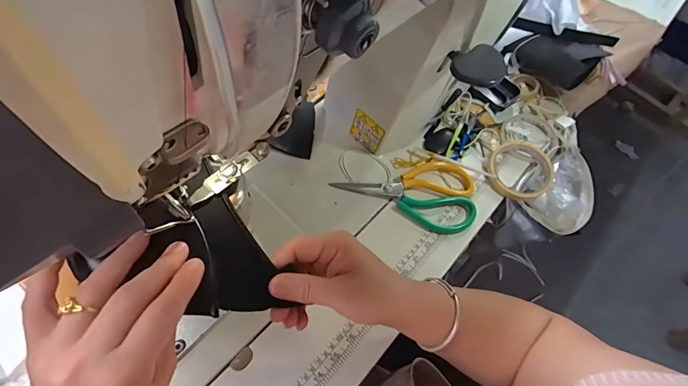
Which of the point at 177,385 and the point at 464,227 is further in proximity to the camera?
the point at 464,227

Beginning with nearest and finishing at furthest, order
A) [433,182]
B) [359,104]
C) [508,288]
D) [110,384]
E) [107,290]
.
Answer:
1. [110,384]
2. [107,290]
3. [359,104]
4. [433,182]
5. [508,288]

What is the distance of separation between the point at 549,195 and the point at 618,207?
1.064 m

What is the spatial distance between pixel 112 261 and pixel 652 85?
83.91 inches

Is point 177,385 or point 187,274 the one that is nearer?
point 187,274

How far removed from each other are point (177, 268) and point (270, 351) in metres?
0.198

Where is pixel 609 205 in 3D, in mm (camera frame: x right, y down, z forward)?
(962, 43, 1354)

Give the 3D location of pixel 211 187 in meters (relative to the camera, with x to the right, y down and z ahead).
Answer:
(-0.096, -0.004, 0.274)

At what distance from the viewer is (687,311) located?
3.941 ft

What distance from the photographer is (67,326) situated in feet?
0.690

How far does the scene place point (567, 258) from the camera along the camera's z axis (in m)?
1.370

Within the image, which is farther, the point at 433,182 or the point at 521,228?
the point at 521,228

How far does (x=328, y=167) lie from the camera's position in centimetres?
51.3

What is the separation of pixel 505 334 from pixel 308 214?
0.258 m

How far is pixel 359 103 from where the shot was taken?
47.9 cm

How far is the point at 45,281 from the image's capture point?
0.227 m

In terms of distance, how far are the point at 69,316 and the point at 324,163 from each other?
1.128 ft

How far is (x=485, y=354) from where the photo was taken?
375 millimetres

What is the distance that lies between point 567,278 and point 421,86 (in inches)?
48.34

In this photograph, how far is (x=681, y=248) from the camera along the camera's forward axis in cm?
129.8

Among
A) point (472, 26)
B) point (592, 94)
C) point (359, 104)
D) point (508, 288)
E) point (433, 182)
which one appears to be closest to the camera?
point (472, 26)

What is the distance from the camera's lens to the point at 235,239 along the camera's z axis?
0.272 metres

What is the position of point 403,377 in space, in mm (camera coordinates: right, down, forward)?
(68, 210, 432)
